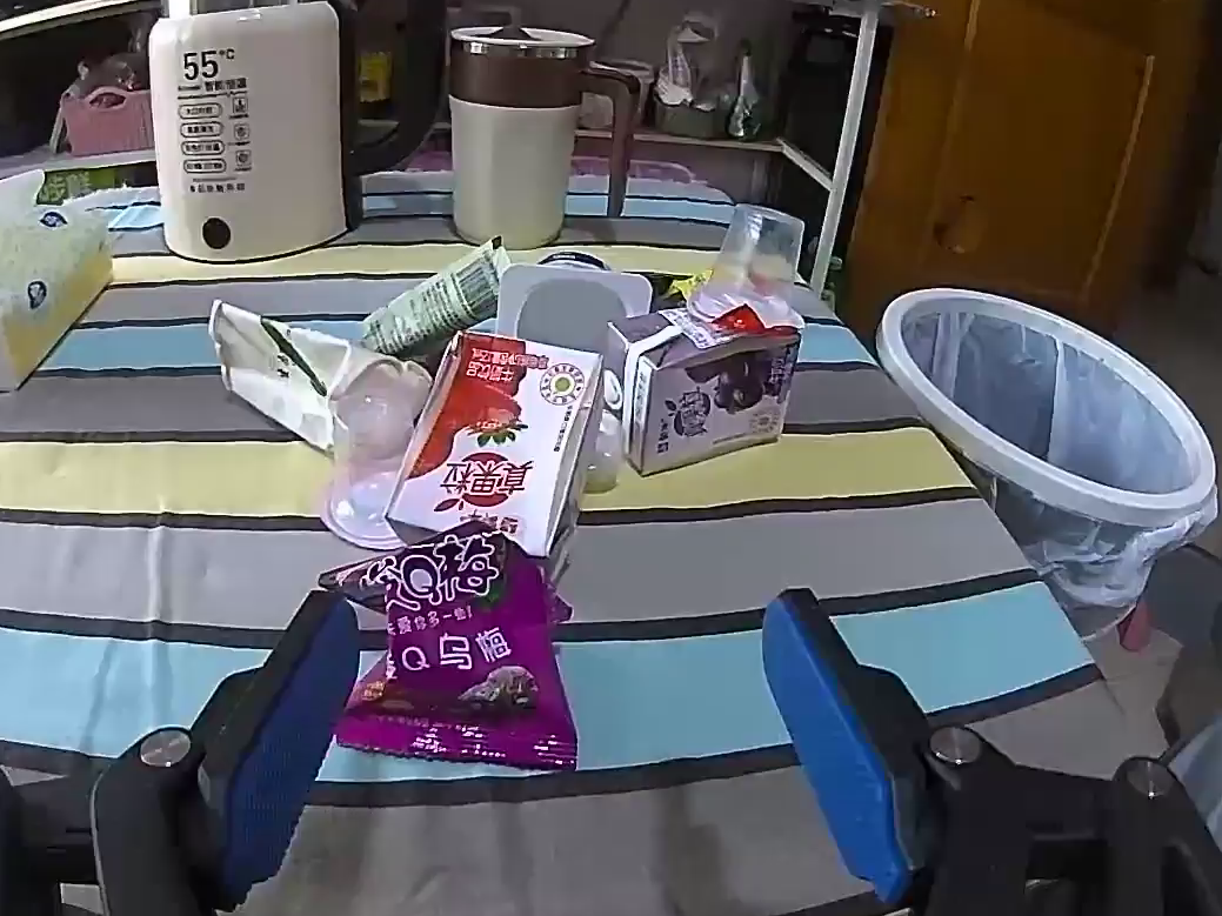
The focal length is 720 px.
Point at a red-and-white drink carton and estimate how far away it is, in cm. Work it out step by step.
Position in the image: (498, 449)
Edge pixels: (415, 429), (580, 462)
Size in pixels = sqrt((580 - 415)^2 + (462 - 429)^2) = 168 px
Actual size: about 5.2 cm
Distance from the camera = focal length * actual size / size in pixels = 720 * 5.2 / 168 = 22.3 cm
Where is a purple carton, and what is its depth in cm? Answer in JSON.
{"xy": [703, 386], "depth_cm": 27.0}
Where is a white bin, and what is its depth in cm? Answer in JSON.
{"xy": [1052, 410], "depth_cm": 46.0}
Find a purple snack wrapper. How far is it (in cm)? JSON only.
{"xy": [461, 662], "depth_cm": 17.0}
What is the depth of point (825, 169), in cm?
117.7
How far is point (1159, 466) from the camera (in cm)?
36.0
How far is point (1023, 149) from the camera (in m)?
1.176
